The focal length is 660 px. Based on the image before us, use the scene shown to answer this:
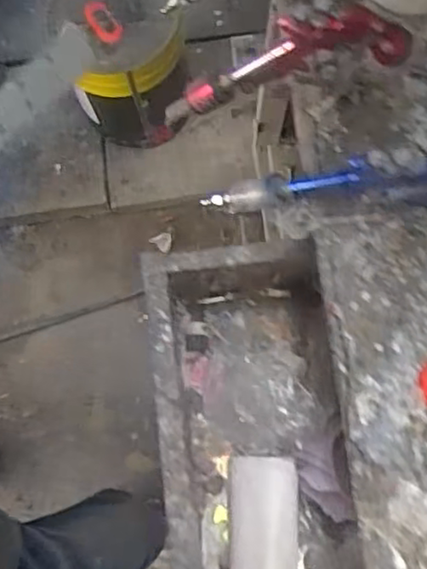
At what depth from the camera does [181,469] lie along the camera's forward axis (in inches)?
27.40

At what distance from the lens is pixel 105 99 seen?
1316mm

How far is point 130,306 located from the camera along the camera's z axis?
153.7 centimetres

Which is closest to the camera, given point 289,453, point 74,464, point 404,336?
point 404,336

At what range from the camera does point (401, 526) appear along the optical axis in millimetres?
608

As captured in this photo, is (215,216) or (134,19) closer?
(134,19)

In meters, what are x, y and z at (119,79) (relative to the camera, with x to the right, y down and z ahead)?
(-0.185, -0.403, 1.268)

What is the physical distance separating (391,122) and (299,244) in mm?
169

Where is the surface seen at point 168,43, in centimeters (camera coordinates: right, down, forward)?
(-8.8, -47.5, 126.7)

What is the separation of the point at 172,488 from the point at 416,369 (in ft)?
0.89

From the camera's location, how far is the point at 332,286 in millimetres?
680

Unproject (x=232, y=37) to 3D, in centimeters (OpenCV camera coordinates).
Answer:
(5.0, -64.4, 167.3)

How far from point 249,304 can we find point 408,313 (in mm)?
270

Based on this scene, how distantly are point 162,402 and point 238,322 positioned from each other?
0.653 feet

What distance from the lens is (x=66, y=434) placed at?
149.4cm

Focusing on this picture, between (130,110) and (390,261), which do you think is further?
(130,110)

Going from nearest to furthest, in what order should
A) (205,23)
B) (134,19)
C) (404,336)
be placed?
(404,336) → (134,19) → (205,23)

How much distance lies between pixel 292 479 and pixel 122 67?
0.85 m

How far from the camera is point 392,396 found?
638mm

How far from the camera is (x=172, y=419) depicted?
0.70 metres

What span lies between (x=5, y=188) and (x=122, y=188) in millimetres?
267

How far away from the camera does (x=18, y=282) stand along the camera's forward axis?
5.147 ft

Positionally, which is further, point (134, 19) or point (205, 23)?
point (205, 23)
